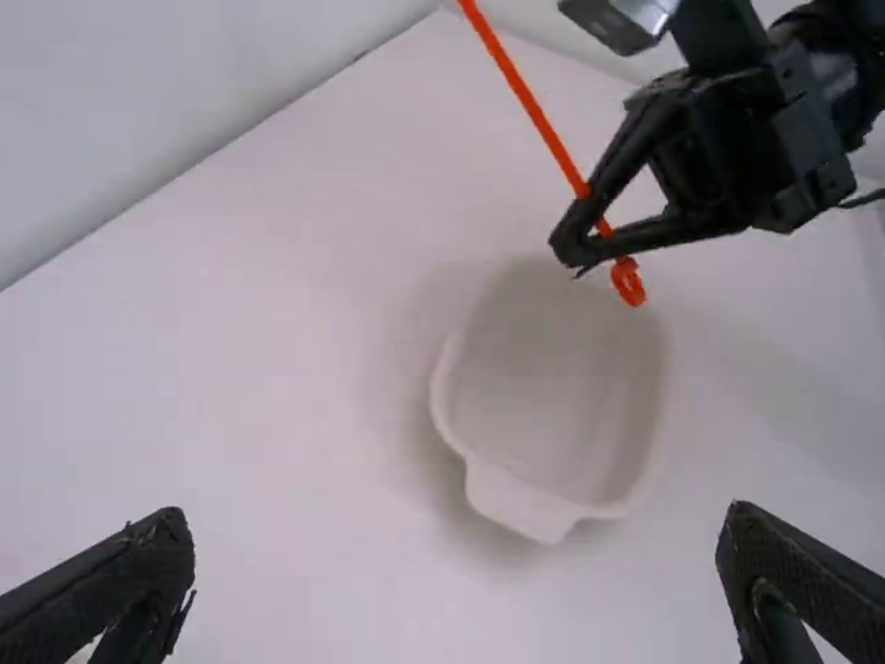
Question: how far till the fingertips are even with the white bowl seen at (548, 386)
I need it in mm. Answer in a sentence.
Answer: The remaining forward travel before the fingers are even with the white bowl seen at (548, 386) is 257 millimetres.

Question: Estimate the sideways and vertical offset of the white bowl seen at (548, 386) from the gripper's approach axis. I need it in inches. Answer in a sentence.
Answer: The sideways and vertical offset from the gripper's axis to the white bowl seen at (548, 386) is 2.6 inches right and 5.0 inches down.

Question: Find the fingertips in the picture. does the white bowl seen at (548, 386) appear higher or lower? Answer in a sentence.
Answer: In the picture, the white bowl seen at (548, 386) appears higher than the fingertips.

